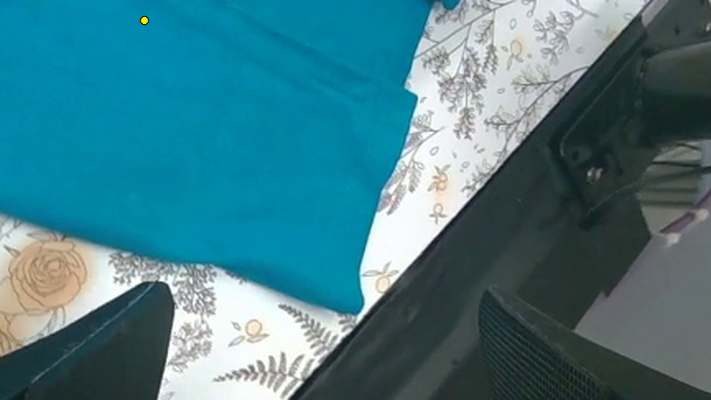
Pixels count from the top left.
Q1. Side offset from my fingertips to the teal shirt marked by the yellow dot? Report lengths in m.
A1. 0.071 left

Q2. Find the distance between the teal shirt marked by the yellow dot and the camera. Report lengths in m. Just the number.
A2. 0.253

